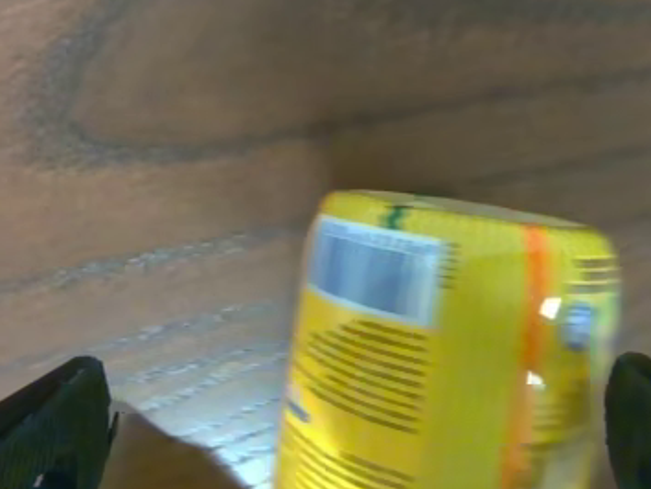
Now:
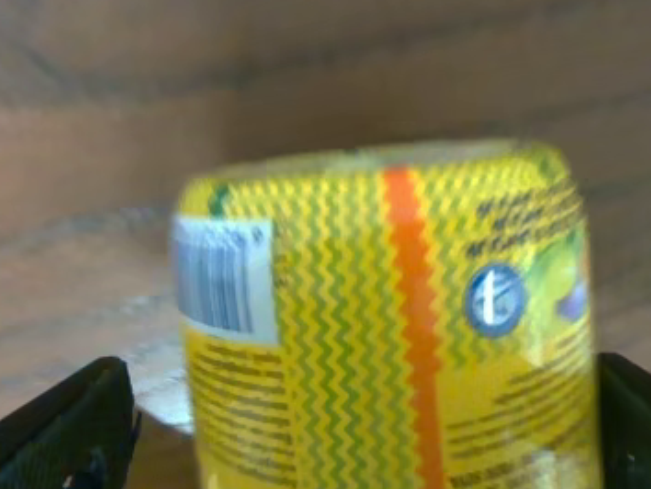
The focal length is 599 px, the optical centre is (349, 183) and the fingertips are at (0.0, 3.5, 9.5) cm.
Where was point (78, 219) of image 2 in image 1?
[104, 261]
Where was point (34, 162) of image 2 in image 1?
[69, 213]
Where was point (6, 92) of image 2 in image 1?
[48, 157]
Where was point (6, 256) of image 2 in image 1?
[41, 291]
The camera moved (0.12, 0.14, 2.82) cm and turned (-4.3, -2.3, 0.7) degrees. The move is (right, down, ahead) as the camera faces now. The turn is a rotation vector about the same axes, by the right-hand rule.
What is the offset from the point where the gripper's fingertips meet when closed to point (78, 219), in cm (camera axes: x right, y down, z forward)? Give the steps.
Match in image 1: (104, 261)
Lens distortion: small
With the camera's turn undone = (104, 261) rotated by (4.3, 2.3, -0.7) degrees = (134, 218)
Disparity in x = 134 − 78 = 56 px
Pixels from centre = 134 − 349 = -215 px
Depth = (focal length × move right − pixels from centre × move ahead) ÷ disparity = (599 × 0.12 − (-215) × 2.82) ÷ 56 = (71.88 − (-606.3)) ÷ 56 = 678.18 ÷ 56 = 12.1 cm
Right of the camera = (x − centre x) × depth ÷ focal length = (78 − 349) × 12.1 ÷ 599 = -5.5 cm
Down from the camera = (y − centre y) × depth ÷ focal length = (219 − 183) × 12.1 ÷ 599 = 0.7 cm
Offset = (right, down, depth) − fingertips = (-5.5, 0.7, 12.1) − (0.0, 3.5, 9.5) = (-5.5, -2.8, 2.6) cm
Between the fingers? no
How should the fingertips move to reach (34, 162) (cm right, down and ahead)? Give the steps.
Match in image 1: (69, 213)
Lens distortion: small
With the camera's turn undone = (69, 213) rotated by (4.3, 2.3, -0.7) degrees = (98, 171)
Disparity in x = 98 − 34 = 64 px
Pixels from centre = 98 − 349 = -251 px
Depth = (focal length × move right − pixels from centre × move ahead) ÷ disparity = (599 × 0.12 − (-251) × 2.82) ÷ 64 = (71.88 − (-707.82)) ÷ 64 = 779.7 ÷ 64 = 12.2 cm
Right of the camera = (x − centre x) × depth ÷ focal length = (34 − 349) × 12.2 ÷ 599 = -6.4 cm
Down from the camera = (y − centre y) × depth ÷ focal length = (162 − 183) × 12.2 ÷ 599 = -0.4 cm
Offset = (right, down, depth) − fingertips = (-6.4, -0.4, 12.2) − (0.0, 3.5, 9.5) = (-6.4, -3.9, 2.7) cm
Between the fingers? no
